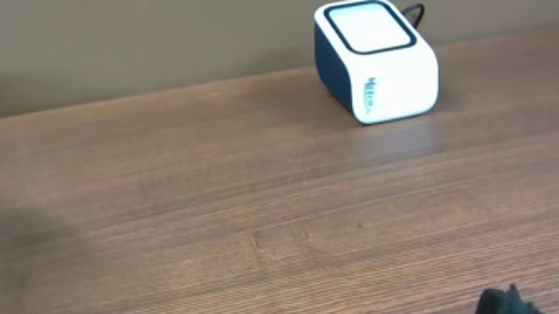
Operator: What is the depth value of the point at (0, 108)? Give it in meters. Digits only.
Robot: 0.584
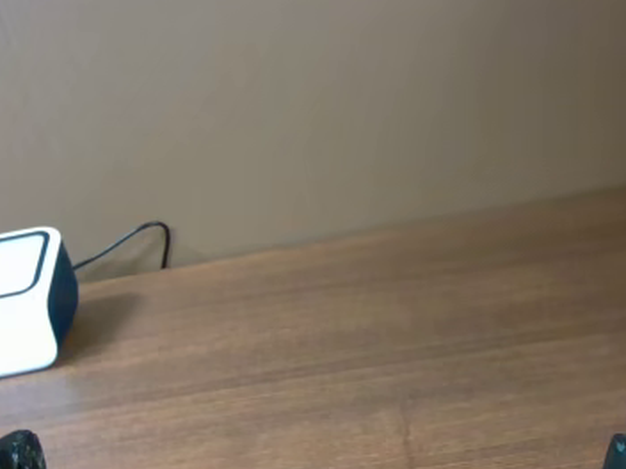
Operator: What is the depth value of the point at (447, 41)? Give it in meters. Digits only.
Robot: 0.572
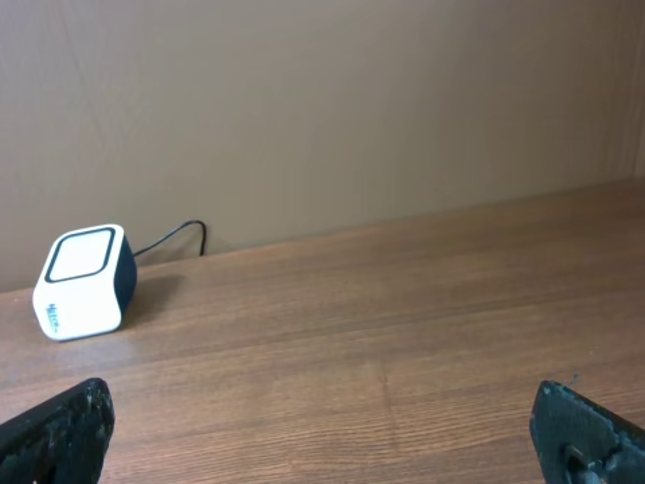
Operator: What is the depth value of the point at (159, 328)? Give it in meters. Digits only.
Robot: 0.480
